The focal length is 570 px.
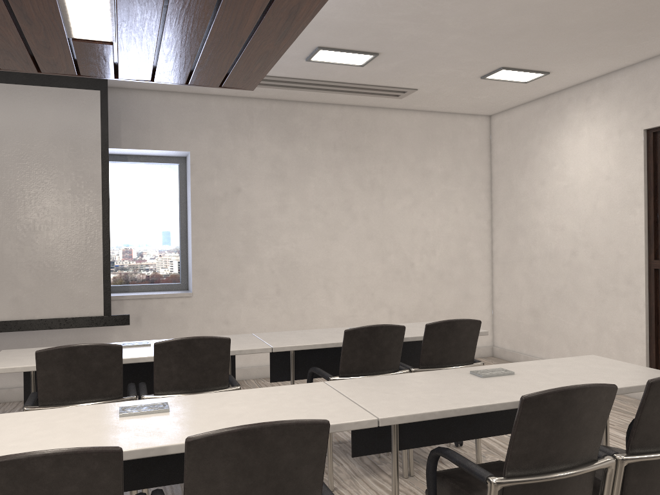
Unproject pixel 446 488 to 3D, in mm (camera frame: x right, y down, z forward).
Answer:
(439, 910, 2156)

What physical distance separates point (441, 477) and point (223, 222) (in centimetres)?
412

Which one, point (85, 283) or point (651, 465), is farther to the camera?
point (85, 283)

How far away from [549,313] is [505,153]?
1938mm

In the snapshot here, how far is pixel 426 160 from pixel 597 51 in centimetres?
234

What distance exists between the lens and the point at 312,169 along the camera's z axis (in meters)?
6.19

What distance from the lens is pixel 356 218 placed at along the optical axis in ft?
20.9

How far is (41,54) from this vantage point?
3179 millimetres

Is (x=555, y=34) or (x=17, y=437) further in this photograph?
(x=555, y=34)

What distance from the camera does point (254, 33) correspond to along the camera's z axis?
292 centimetres

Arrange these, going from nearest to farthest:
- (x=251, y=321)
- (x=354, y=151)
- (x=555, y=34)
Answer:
(x=555, y=34) < (x=251, y=321) < (x=354, y=151)

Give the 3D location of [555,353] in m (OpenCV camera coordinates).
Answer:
(2.36, 1.11, 5.98)

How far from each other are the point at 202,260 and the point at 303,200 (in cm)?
126

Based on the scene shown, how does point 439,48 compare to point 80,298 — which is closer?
point 439,48

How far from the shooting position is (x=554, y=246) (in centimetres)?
596

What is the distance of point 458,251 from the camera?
22.4 ft

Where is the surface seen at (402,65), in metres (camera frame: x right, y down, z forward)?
(0.63, -1.58, 4.95)

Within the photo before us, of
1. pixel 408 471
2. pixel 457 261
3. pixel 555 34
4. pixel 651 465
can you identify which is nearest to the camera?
pixel 651 465

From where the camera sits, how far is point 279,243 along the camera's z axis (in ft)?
19.9

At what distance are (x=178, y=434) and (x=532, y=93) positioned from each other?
17.5 ft

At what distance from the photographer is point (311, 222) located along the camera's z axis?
6186mm

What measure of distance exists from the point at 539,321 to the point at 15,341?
5.23m

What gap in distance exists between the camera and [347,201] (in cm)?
633
